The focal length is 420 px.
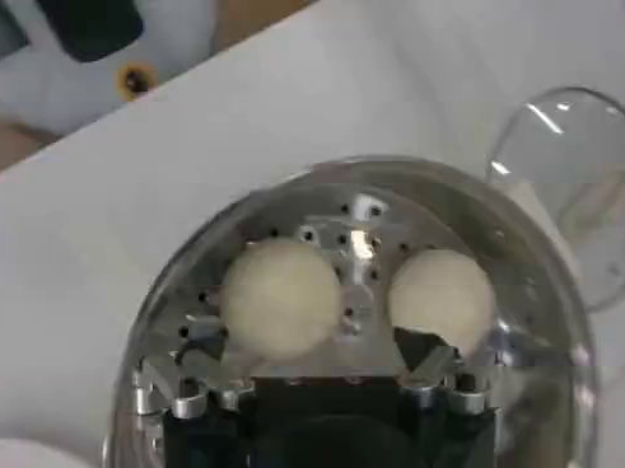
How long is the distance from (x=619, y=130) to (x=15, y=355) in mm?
764

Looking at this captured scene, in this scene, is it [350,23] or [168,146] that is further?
[350,23]

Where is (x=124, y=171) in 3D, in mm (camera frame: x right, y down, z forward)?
(-180, -60, 387)

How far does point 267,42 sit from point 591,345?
39.2 centimetres

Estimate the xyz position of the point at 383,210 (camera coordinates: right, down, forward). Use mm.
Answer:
(51, -17, 302)

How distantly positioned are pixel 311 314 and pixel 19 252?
289 mm

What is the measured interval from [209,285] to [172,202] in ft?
0.554

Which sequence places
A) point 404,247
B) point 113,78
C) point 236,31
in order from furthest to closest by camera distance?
1. point 236,31
2. point 113,78
3. point 404,247

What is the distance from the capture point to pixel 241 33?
112.1 cm

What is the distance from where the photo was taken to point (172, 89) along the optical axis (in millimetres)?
405

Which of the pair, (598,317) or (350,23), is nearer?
(350,23)

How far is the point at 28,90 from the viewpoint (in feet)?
2.715

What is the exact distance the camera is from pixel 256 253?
0.802 feet

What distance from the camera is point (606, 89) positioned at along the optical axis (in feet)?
1.906

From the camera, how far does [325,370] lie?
0.285m

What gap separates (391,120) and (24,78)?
78.5 cm

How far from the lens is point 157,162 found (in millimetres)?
397

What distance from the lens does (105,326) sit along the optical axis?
0.376m

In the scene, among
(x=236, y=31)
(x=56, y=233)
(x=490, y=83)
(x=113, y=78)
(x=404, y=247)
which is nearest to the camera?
(x=404, y=247)

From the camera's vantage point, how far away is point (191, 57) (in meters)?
0.872

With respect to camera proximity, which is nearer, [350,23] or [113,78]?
[350,23]

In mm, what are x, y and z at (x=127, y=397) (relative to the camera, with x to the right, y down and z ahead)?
(-103, 91, 223)

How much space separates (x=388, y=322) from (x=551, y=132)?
405mm
